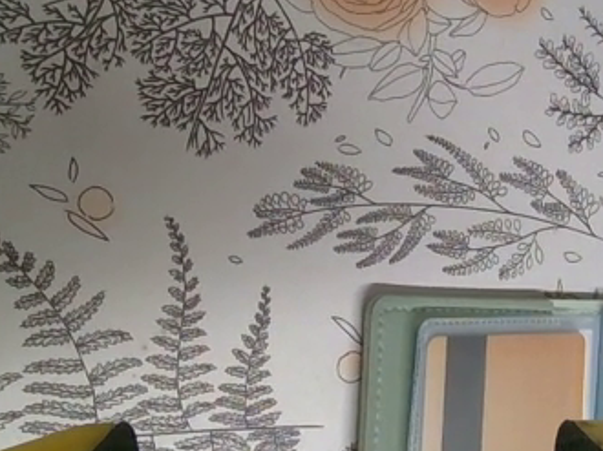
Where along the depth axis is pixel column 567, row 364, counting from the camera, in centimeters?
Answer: It's roughly 19.5 centimeters from the lens.
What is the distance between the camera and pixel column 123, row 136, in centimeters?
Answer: Depth: 15.7 centimeters.
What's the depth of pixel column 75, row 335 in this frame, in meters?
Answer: Depth: 0.154 meters.
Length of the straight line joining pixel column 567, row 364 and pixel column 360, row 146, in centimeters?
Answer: Looks like 8.4 centimeters.
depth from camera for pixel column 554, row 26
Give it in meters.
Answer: Maybe 0.201 meters.
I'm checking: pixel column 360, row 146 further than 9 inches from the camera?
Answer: nope
